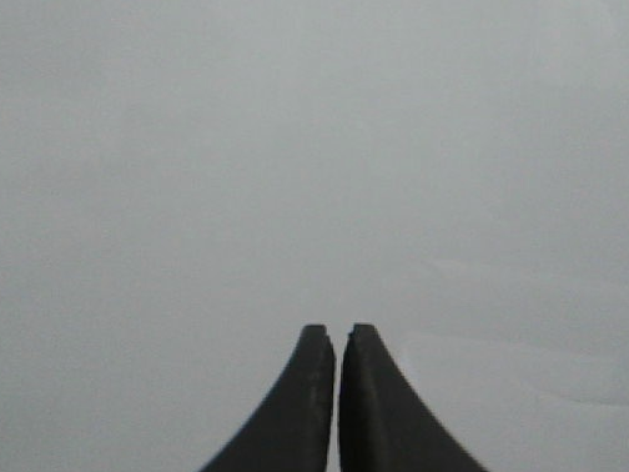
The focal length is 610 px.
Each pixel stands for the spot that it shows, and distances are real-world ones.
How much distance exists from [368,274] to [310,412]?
16.4 cm

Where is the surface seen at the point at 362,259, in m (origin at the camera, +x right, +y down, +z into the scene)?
(0.019, 0.009, 0.246)

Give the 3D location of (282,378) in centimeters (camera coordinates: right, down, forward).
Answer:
(-0.5, 2.1, 9.3)

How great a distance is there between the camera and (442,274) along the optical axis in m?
0.244

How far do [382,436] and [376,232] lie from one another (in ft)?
0.551

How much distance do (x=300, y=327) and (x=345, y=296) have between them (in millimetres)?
22

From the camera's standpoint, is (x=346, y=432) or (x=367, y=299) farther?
(x=367, y=299)

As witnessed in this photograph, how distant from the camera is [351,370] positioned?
0.097m

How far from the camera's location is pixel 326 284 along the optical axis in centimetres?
24.7

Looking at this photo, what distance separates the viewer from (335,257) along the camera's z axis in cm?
24.6

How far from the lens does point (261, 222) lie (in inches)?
9.63

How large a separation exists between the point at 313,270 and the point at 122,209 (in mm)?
78

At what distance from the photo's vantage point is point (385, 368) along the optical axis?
0.316ft

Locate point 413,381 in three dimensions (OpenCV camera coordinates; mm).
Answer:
(40, 59, 252)

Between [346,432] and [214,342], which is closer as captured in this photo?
[346,432]

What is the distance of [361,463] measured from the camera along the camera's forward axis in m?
0.081

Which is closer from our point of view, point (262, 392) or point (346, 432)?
point (346, 432)

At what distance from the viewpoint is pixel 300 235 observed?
245 mm

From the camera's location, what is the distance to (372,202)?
0.242 meters

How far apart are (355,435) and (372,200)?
159mm
